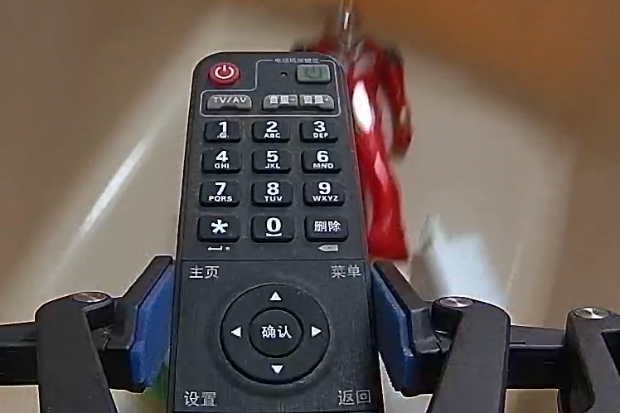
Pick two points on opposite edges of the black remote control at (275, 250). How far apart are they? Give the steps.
Actual size: about 3.9 cm
Endpoints: (176, 250), (365, 250)
Size in the image = 365 - 176 = 189 px
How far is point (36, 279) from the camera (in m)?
0.224
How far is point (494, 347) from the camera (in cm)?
7.9
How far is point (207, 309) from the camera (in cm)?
11.9
